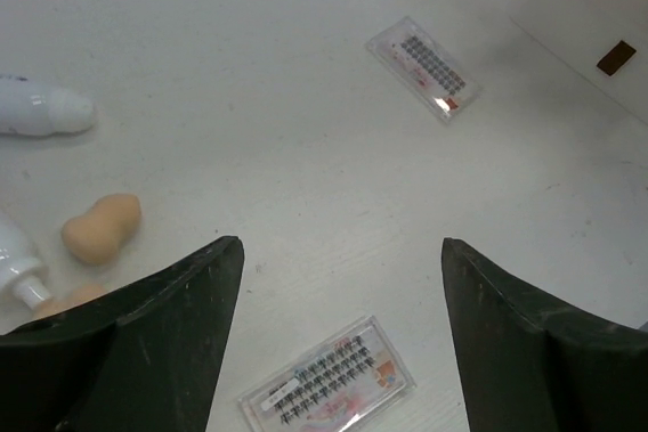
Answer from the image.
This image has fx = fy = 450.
In the approach direction, what's the distance between the fingertips and the white plastic tube located at column 34, row 109? Give it in centimetres. Digits only.
=> 17.4
If you want to line up with the white plastic tube located at column 34, row 109, is it a left or a right move?
=> left
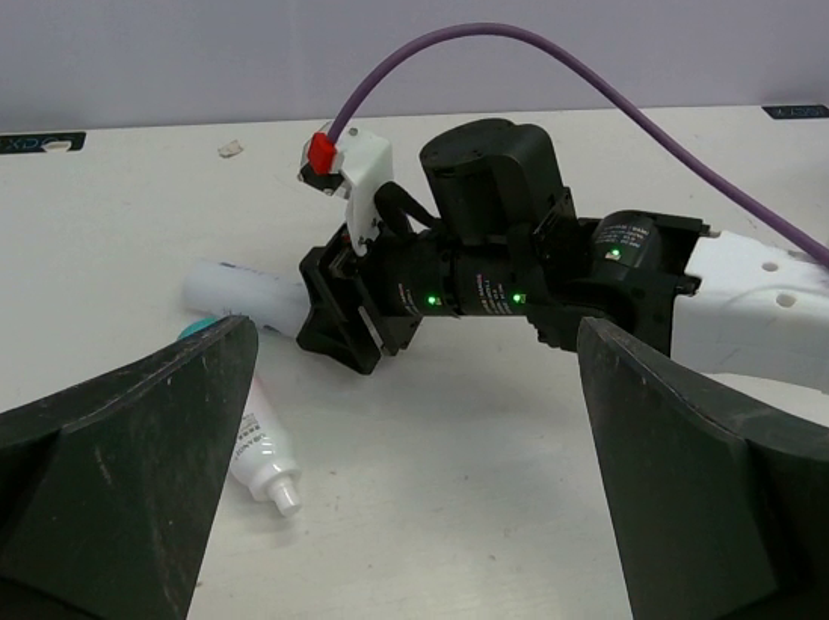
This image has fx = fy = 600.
In the approach direction, what's the distance between the fingertips and the white tube located at column 221, row 288? Give it in centimetres. Digits only.
=> 20.1
If you want to line up with the white tube located at column 221, row 288, is it a left or a right move?
=> left
